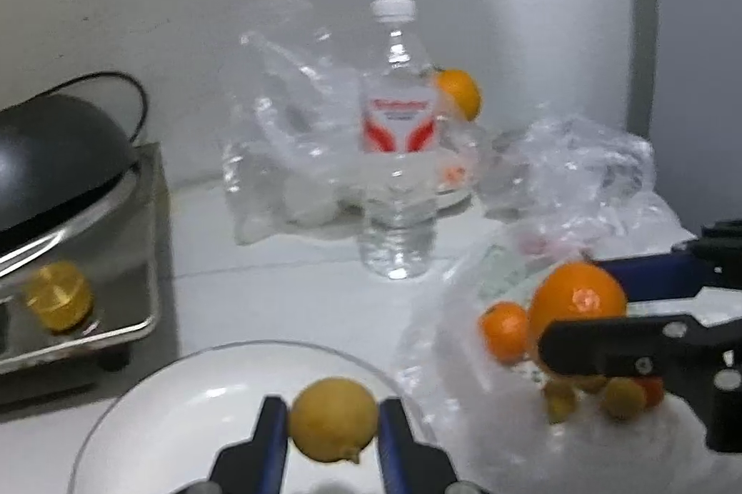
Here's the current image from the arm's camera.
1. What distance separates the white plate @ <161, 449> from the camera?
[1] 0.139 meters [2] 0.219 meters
2
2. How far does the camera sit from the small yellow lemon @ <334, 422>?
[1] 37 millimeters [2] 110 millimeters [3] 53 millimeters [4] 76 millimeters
2
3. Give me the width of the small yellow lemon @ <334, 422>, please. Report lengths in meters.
0.024 meters.
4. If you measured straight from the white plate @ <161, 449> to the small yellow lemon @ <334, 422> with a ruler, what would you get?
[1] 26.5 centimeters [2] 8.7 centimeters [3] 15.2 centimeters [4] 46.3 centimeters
3
